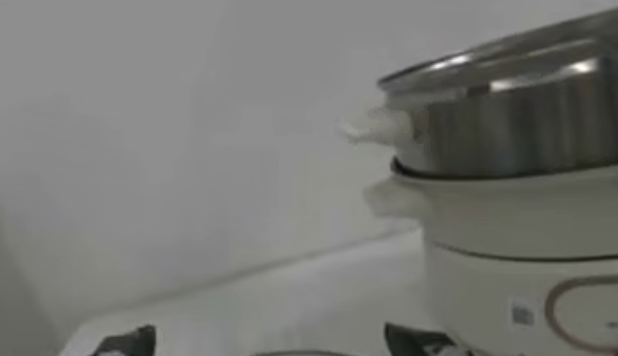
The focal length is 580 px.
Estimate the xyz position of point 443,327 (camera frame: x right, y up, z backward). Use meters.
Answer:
(0.111, -0.125, -0.491)

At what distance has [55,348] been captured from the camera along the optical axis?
30.60 inches

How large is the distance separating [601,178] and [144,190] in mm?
561

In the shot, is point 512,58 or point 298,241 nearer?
point 512,58

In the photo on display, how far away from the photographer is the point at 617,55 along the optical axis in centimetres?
33.5

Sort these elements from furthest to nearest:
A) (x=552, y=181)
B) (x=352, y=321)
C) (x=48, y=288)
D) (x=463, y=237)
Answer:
(x=48, y=288) > (x=352, y=321) > (x=463, y=237) > (x=552, y=181)

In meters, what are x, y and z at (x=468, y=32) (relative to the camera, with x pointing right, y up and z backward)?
(0.199, 0.183, -0.764)

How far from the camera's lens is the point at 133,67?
2.391 ft

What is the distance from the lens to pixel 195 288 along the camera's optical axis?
76.7 cm

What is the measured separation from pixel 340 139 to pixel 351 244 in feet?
0.471

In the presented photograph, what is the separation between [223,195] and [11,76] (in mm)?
318

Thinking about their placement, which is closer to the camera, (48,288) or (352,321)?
(352,321)

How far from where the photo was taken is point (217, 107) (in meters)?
0.747

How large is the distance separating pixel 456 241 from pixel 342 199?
356 mm

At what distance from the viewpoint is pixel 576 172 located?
1.156 ft

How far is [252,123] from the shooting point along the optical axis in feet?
2.479

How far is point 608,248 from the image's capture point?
364 millimetres

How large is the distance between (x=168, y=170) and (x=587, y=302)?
53.1 centimetres

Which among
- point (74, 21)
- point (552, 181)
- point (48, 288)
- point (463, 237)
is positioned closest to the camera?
point (552, 181)

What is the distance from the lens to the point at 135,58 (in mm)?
727

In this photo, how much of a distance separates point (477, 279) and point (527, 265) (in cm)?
4.3

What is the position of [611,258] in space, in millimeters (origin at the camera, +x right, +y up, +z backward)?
(180, -49, -365)

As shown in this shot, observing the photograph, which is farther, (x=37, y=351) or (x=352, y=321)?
(x=37, y=351)
